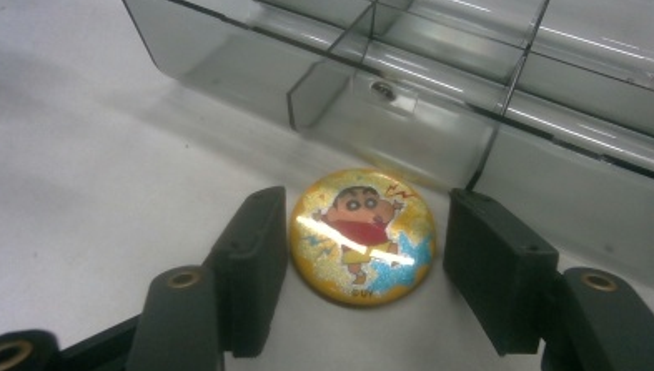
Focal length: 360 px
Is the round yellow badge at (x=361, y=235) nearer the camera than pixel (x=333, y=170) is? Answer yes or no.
yes
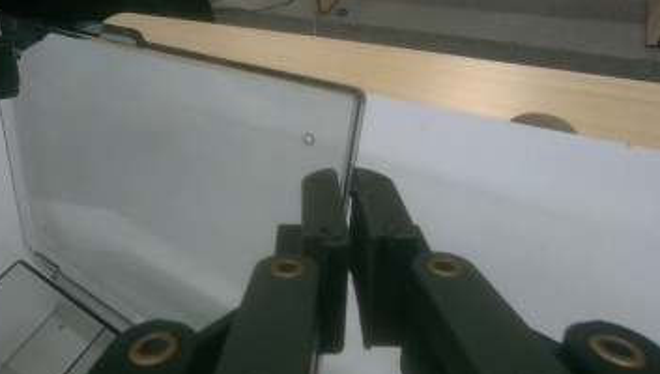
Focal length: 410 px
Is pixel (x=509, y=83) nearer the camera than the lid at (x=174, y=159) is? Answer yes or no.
no
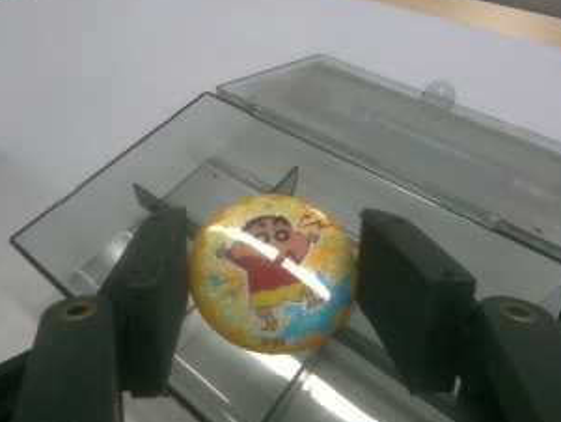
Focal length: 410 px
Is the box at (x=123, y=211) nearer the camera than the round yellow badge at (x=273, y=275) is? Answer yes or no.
no
